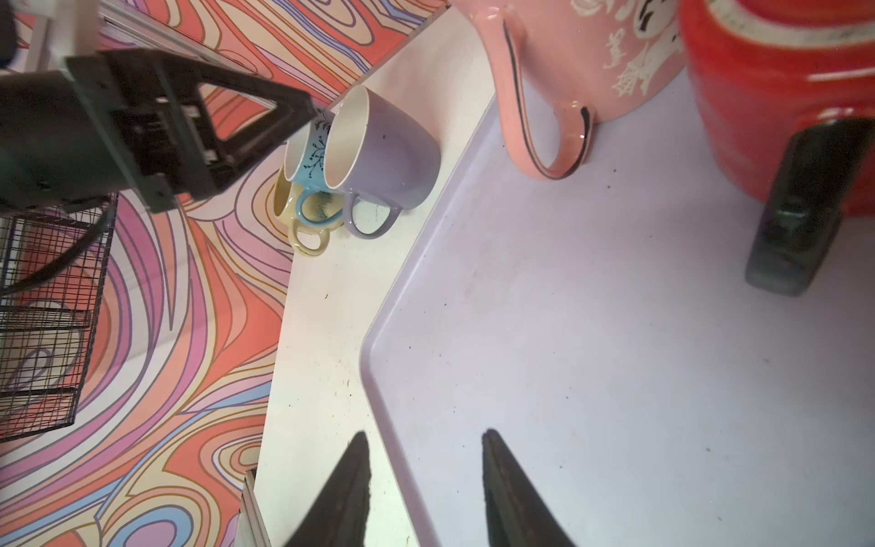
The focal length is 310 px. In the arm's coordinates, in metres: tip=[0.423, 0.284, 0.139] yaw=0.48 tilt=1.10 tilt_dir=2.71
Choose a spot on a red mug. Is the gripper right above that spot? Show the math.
Red mug: at (779, 58)
Spot straight below the gripper: (583, 416)
Error right in the picture ≈ 0.095 m
Error up in the picture ≈ 0.086 m
Picture right, in the arm's axes = (cos(yaw), sin(yaw)) = (cos(0.48), sin(0.48)) = (0.887, 0.462)
Picture up, in the arm's axes = (-sin(yaw), cos(yaw)) = (-0.462, 0.887)
Move = error right * picture right + error up * picture up = 0.095 * (0.887, 0.462) + 0.086 * (-0.462, 0.887) = (0.045, 0.120) m
Goal = tip + move = (0.423, 0.284) + (0.045, 0.120) = (0.468, 0.404) m
Length of the move = sqrt(0.045^2 + 0.120^2) = 0.128 m
Lined up (within 0.02 m)? 0.128 >= 0.02, so no
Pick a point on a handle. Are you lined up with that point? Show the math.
Handle: at (499, 25)
Spot straight below the gripper: (583, 416)
Error right in the picture ≈ 0.033 m, ignoring height (the point only appears left of the landing spot because of the viewpoint)
Error up in the picture ≈ 0.151 m
Picture right, in the arm's axes = (cos(yaw), sin(yaw)) = (cos(0.48), sin(0.48)) = (0.887, 0.462)
Picture up, in the arm's axes = (-sin(yaw), cos(yaw)) = (-0.462, 0.887)
Move = error right * picture right + error up * picture up = 0.033 * (0.887, 0.462) + 0.151 * (-0.462, 0.887) = (-0.040, 0.149) m
Goal = tip + move = (0.423, 0.284) + (-0.040, 0.149) = (0.383, 0.433) m
Length of the move = sqrt((-0.040)^2 + 0.149^2) = 0.154 m
Lined up (within 0.02 m)? 0.154 >= 0.02, so no
